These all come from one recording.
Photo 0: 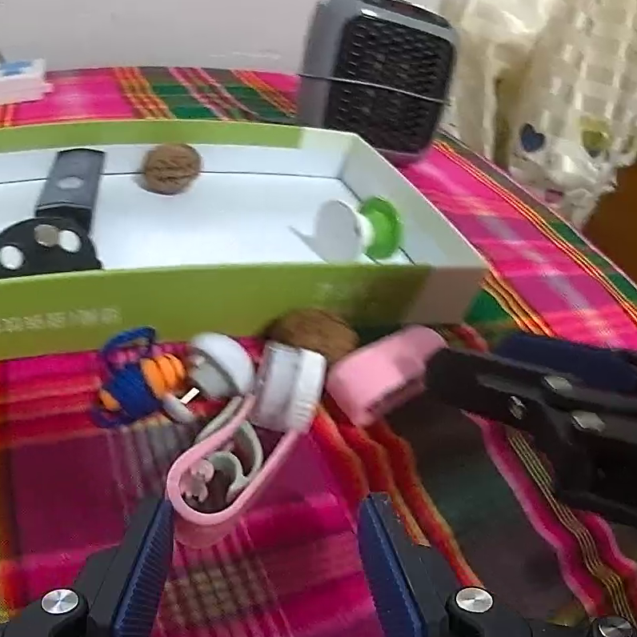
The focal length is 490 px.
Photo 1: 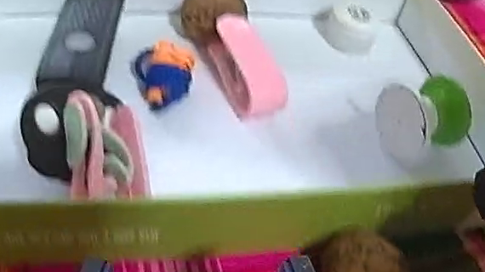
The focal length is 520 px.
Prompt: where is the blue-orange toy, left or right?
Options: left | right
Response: left

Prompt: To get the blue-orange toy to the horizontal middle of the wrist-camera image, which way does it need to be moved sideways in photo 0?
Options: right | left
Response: right

